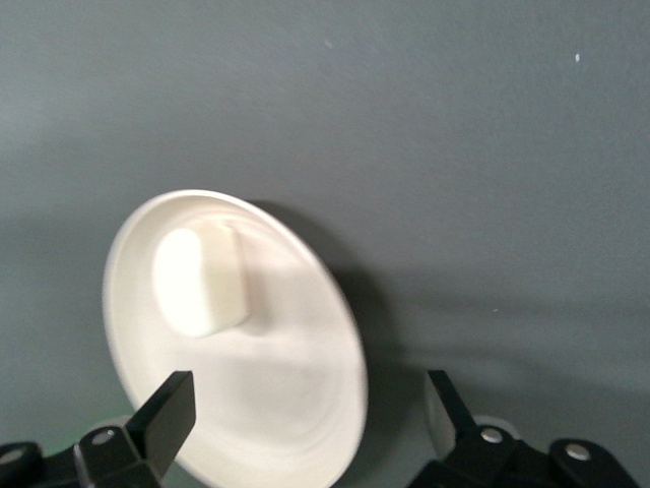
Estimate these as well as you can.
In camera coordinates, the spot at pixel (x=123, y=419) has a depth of 32.7 cm.
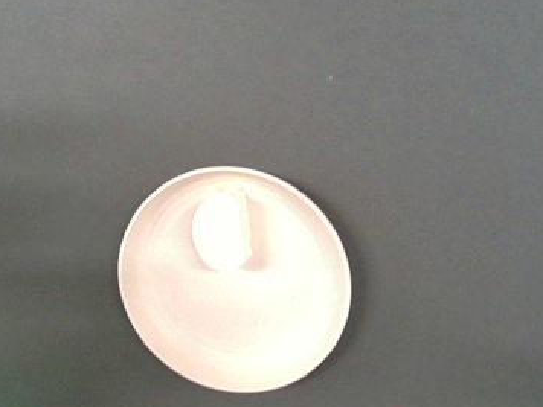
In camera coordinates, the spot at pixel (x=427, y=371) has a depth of 50.1 cm.
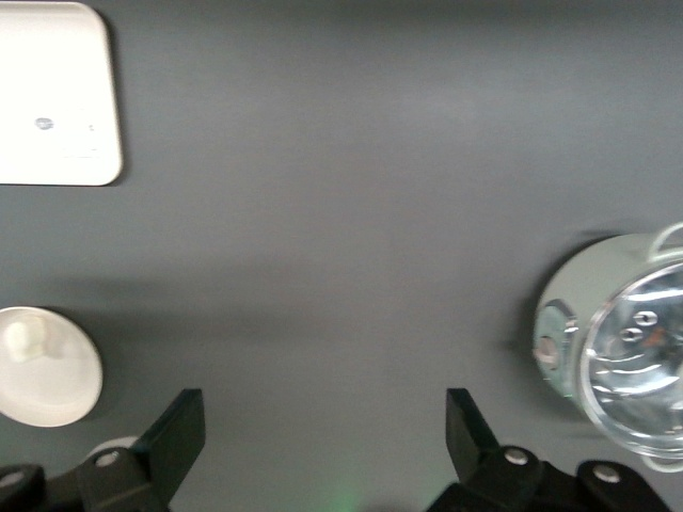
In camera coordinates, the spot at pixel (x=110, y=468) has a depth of 10.3 cm.
